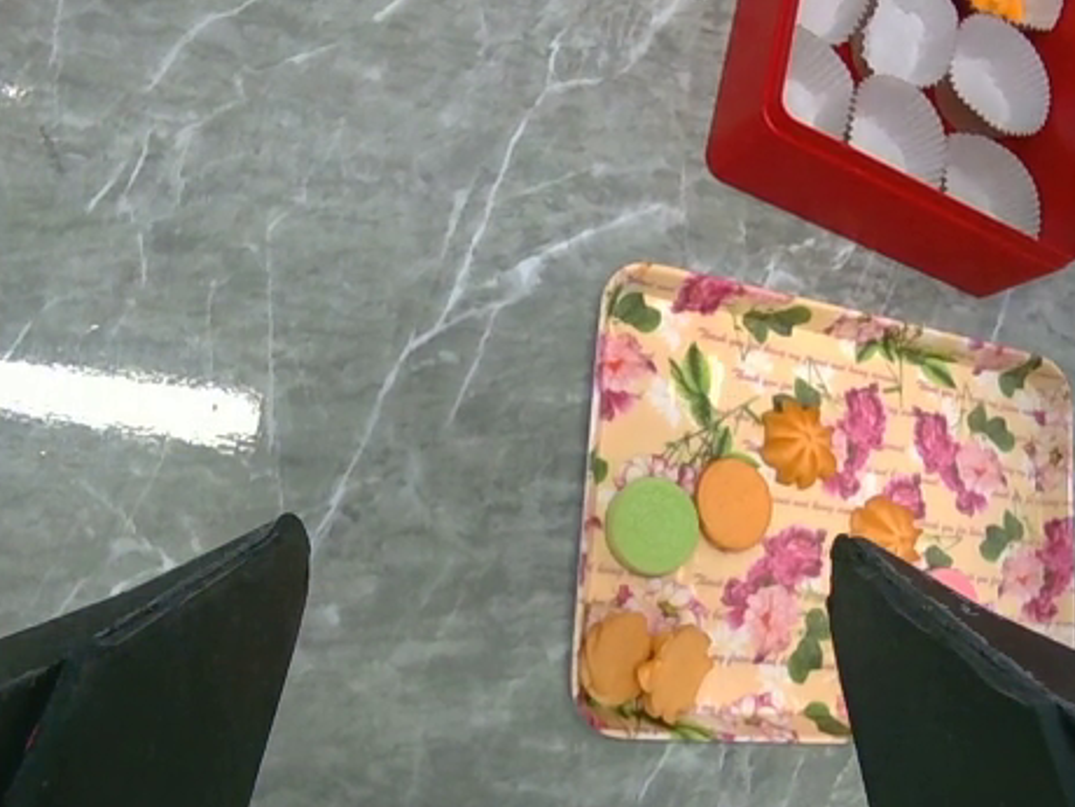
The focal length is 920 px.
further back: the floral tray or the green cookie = the floral tray
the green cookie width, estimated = 4.3 cm
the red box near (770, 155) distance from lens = 43.2 cm
